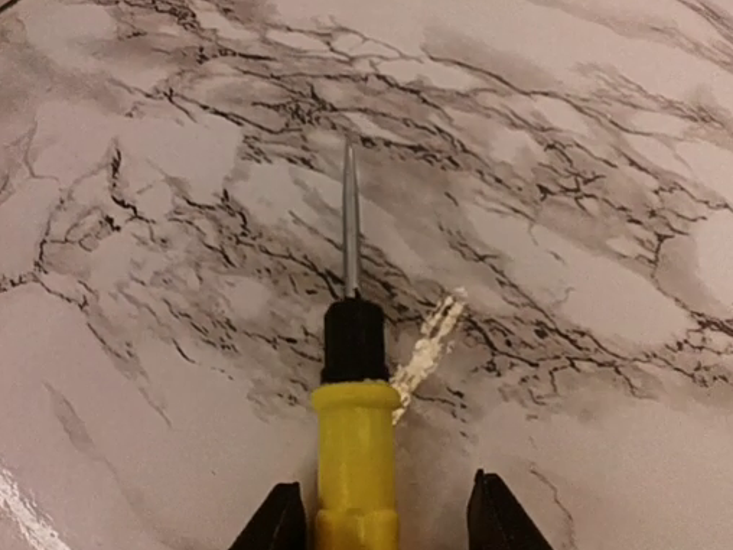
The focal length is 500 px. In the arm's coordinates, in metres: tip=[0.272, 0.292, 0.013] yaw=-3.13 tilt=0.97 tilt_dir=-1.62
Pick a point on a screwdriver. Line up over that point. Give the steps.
Screwdriver: pixel (355, 402)
Spot straight below the gripper: (386, 499)
Gap right in the image ≈ -0.007 m
Gap up in the image ≈ 0.019 m
Image right, in the arm's axes = (cos(yaw), sin(yaw)) = (cos(-3.13), sin(-3.13)) = (-1.000, -0.012)
Image up, in the arm's axes = (-sin(yaw), cos(yaw)) = (0.012, -1.000)
Move = gap right · image right + gap up · image up = -0.007 · (-1.000, -0.012) + 0.019 · (0.012, -1.000) = (0.007, -0.019) m
Target = tip + move = (0.272, 0.292) + (0.007, -0.019) = (0.279, 0.273) m
Distance to move = √(0.007² + (-0.019)²) = 0.02025 m
Lined up to begin with (within 0.02 m)? 0.02025 ≥ 0.02, so no
